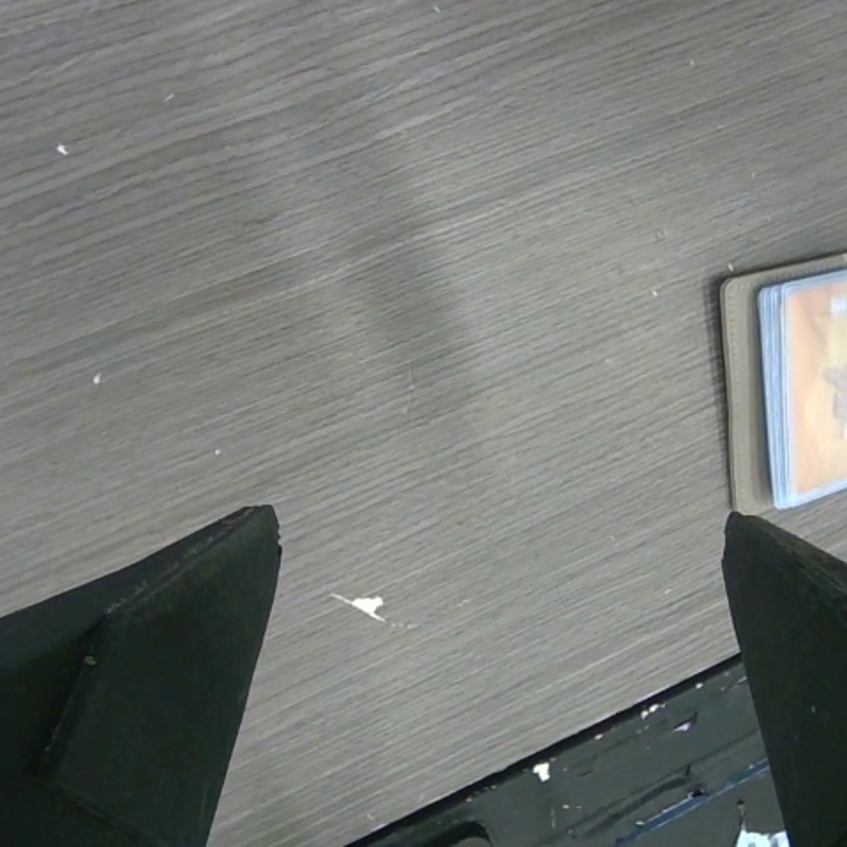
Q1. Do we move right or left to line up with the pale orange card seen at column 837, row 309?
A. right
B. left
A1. A

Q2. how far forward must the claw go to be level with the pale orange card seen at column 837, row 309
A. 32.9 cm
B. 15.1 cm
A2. B

